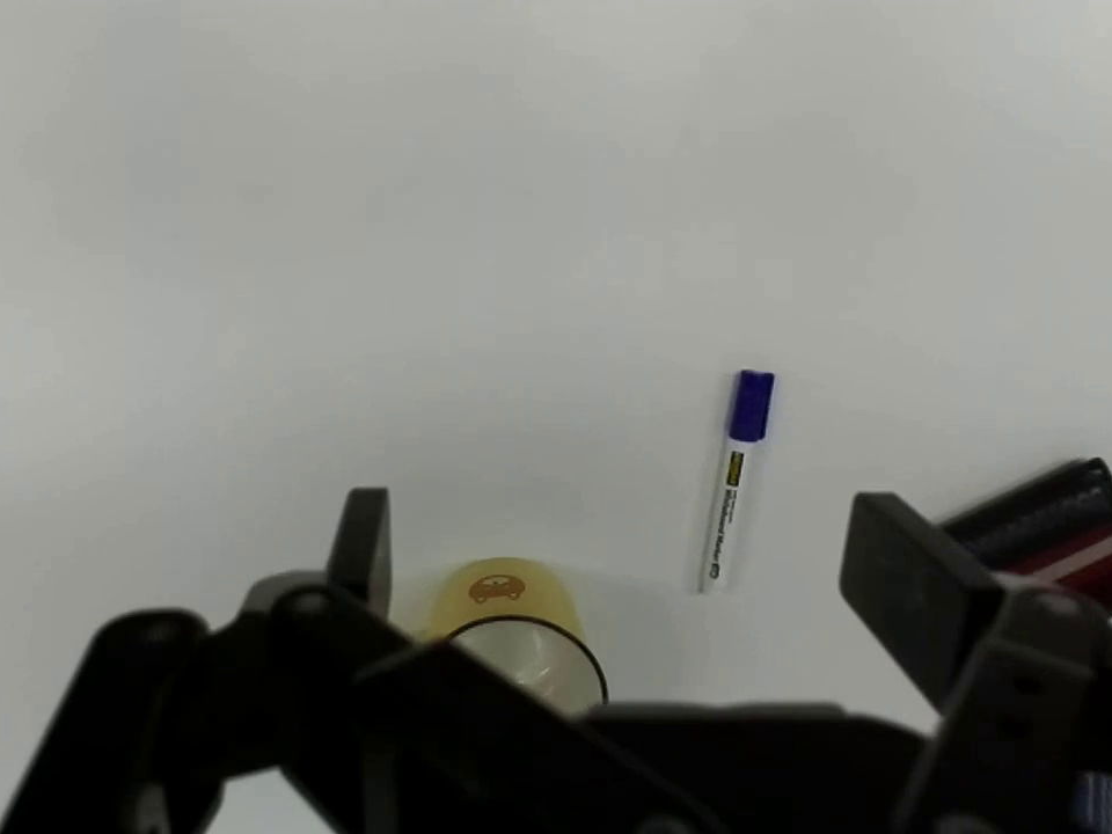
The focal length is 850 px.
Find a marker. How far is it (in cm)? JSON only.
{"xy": [754, 383], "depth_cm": 45.6}
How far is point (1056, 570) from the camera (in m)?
0.47
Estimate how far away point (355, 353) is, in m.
0.46
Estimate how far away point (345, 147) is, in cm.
43.6
